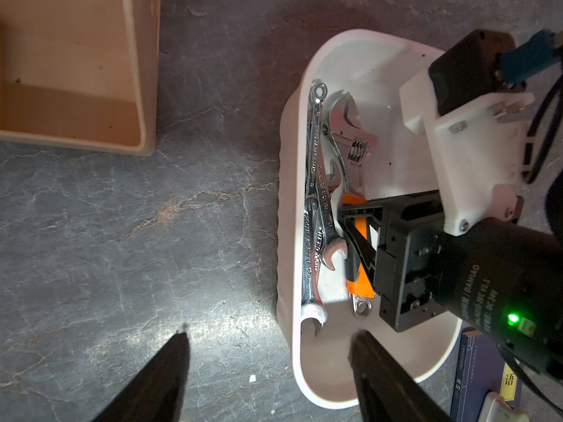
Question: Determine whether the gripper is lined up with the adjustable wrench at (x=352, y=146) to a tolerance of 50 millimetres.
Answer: no

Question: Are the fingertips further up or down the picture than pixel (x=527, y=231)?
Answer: down

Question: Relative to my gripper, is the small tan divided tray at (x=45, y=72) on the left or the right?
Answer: left

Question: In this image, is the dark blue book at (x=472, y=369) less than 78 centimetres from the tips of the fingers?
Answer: yes

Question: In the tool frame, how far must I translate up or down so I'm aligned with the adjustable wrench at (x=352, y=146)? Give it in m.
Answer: up 0.036 metres

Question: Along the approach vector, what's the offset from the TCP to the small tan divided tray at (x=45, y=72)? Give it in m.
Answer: 0.103 metres

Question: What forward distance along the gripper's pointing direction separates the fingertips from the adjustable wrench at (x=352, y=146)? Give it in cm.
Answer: 16.6 centimetres

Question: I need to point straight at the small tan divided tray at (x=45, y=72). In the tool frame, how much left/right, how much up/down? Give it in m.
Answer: left 0.139 metres, up 0.093 metres

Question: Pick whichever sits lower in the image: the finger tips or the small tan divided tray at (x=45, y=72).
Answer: the finger tips

